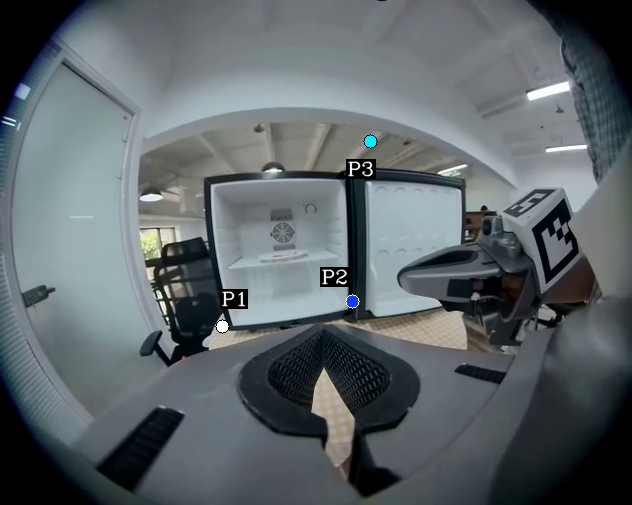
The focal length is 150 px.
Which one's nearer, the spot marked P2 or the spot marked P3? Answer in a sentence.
It looks like the spot marked P2 is nearer.

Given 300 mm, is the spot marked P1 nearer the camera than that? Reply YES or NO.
NO

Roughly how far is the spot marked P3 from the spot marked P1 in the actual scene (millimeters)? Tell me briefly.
About 4357 mm, straight-line.

